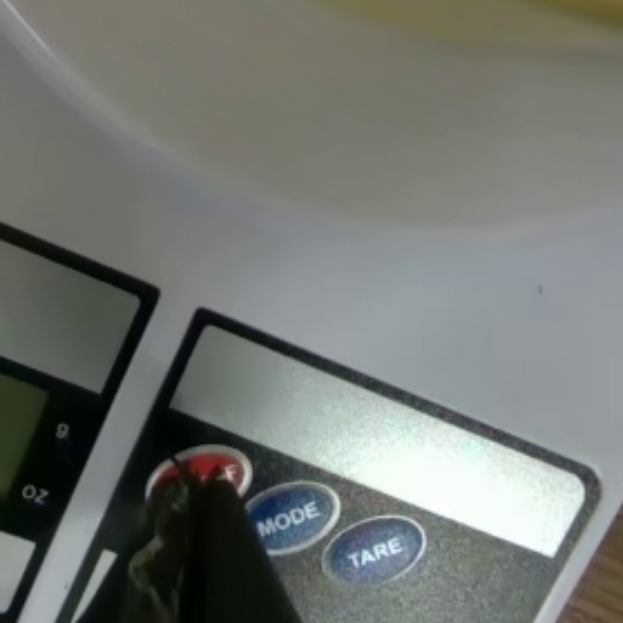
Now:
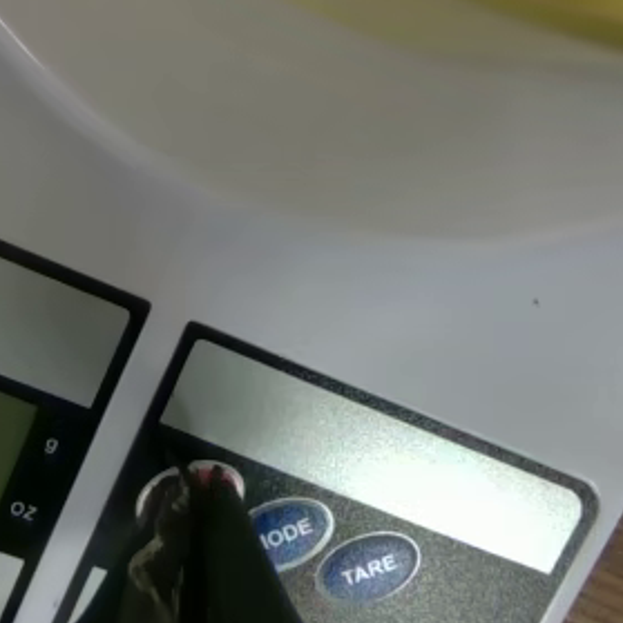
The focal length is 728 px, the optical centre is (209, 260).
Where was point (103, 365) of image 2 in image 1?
[113, 351]
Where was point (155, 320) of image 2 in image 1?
[164, 306]
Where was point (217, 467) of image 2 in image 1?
[222, 458]
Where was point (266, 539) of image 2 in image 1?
[273, 523]
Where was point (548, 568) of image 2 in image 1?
[551, 552]
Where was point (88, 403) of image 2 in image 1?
[98, 388]
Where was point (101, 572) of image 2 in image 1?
[111, 555]
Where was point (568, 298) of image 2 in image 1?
[572, 285]
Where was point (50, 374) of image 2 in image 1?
[60, 359]
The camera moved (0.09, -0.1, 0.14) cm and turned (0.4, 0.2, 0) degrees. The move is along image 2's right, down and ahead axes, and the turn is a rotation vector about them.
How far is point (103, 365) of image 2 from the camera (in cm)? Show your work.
Same point in image 1: (113, 351)
Lens distortion: small
Corrected for the turn = (113, 351) rotated by (-0.4, -0.2, 0) degrees = (110, 356)
Parallax in y = 356 - 365 = -9 px, too small to triangulate
Depth ~ 9.9 cm
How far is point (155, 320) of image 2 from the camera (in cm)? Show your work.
Same point in image 1: (164, 306)
Lens distortion: small
Corrected for the turn = (164, 306) rotated by (-0.4, -0.2, 0) degrees = (161, 311)
Parallax in y = 311 - 320 = -9 px, too small to triangulate
Depth ~ 9.9 cm
